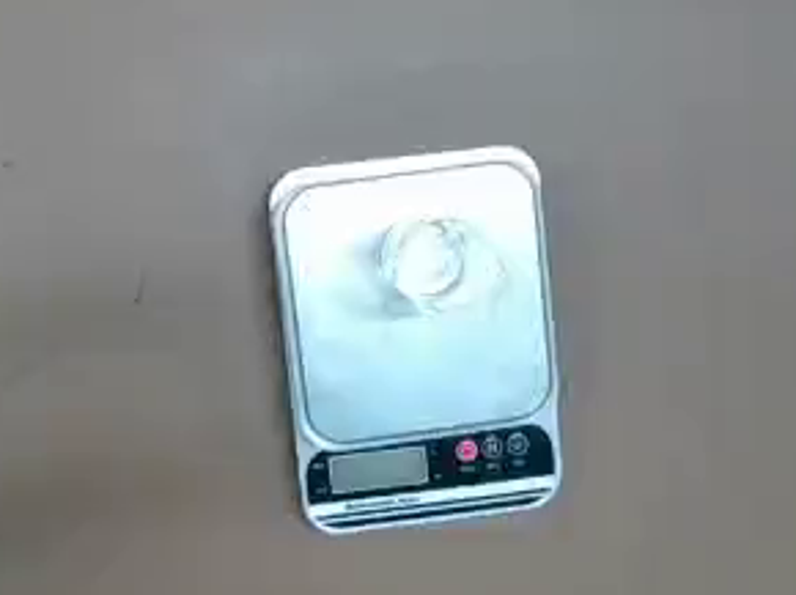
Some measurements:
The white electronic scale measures 147 mm across.
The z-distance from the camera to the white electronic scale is 570 mm.
